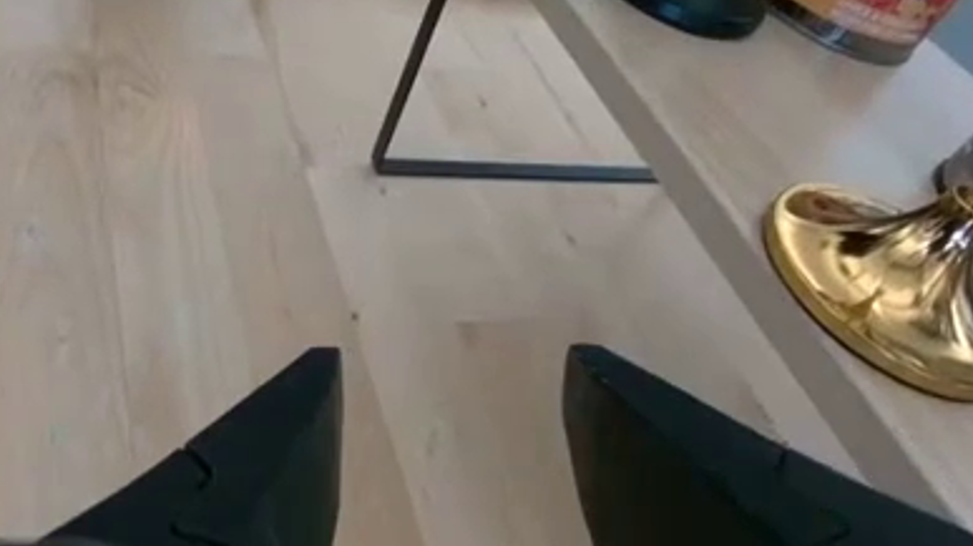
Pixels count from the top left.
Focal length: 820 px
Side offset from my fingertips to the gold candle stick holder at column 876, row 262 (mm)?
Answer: Maybe 108 mm to the right.
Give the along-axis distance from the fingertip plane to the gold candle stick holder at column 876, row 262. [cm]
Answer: 8.1 cm in the pointing direction.
